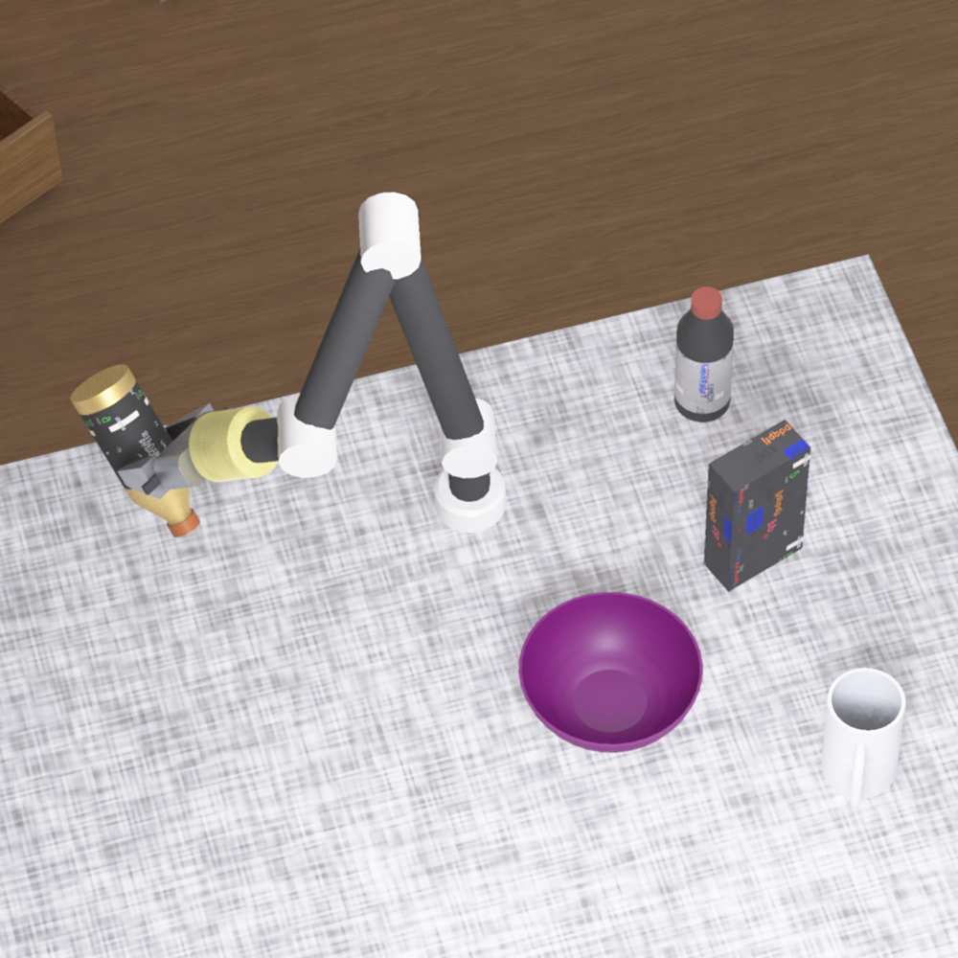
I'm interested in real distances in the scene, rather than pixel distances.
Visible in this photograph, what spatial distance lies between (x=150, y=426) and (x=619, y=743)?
1.753 ft

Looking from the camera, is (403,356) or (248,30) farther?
(248,30)

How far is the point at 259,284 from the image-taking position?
199.48 inches

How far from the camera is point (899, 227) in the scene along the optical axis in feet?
16.736

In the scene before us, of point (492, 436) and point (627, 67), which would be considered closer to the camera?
point (492, 436)

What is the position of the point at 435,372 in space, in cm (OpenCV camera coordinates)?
(-4.0, -9.9, 361.0)

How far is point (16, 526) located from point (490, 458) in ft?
1.577

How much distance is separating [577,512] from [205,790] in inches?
18.53

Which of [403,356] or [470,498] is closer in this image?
[470,498]

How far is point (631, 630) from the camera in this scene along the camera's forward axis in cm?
370.2

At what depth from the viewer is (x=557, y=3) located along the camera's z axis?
534.3cm

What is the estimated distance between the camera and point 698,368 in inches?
149.82

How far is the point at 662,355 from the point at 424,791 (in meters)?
0.559

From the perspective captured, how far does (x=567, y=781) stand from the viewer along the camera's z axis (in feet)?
11.933

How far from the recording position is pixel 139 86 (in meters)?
5.269

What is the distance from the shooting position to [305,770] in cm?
364.9

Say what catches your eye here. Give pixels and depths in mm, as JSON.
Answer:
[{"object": "bottle", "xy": [131, 438], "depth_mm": 3684}]

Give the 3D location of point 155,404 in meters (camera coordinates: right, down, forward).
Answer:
(-0.411, -0.094, 4.956)
